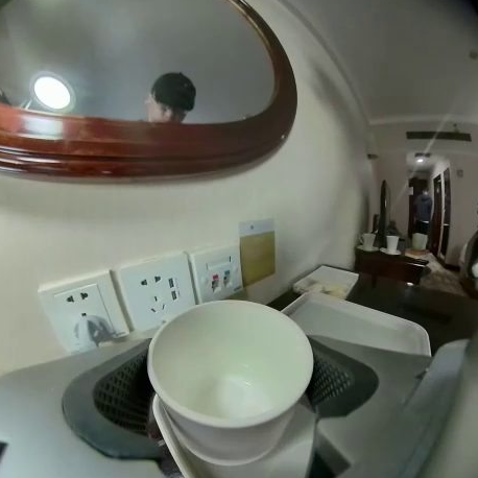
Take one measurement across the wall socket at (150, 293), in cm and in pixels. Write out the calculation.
Real size ~ 9.0 cm
Opposite edges: (124, 302), (191, 281)
Size in the image = sqrt((191 - 124)**2 + (302 - 281)**2) = 70 px
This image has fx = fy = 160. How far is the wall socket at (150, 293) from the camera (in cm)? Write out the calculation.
Depth = focal length * real size / size in the image = 160 * 9.0 / 70 = 20.6 cm
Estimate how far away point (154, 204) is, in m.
0.18
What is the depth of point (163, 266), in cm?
19.2
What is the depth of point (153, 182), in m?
0.17
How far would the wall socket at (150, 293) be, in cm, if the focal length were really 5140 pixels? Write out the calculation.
Depth = focal length * real size / size in the image = 5140 * 9.0 / 70 = 660.9 cm
